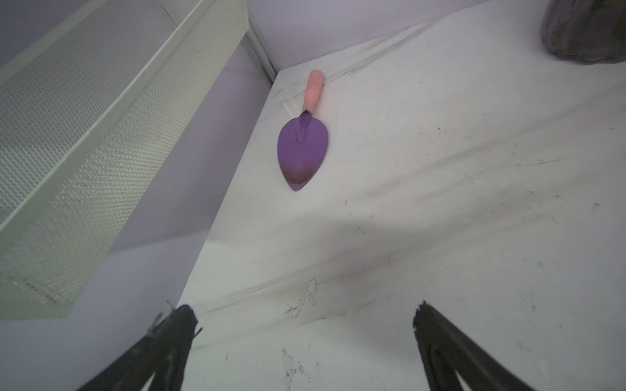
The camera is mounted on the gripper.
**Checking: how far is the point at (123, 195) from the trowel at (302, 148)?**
About 20.2 cm.

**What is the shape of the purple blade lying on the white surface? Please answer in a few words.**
A pointed oval, like a leaf

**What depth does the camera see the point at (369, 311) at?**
About 19.1 cm.

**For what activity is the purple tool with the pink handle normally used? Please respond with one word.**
Gardening

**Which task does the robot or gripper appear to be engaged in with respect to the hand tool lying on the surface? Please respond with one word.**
Grasping

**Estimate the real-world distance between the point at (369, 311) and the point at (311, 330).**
About 5.6 cm.

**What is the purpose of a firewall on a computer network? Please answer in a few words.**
Blocking unauthorised network traffic

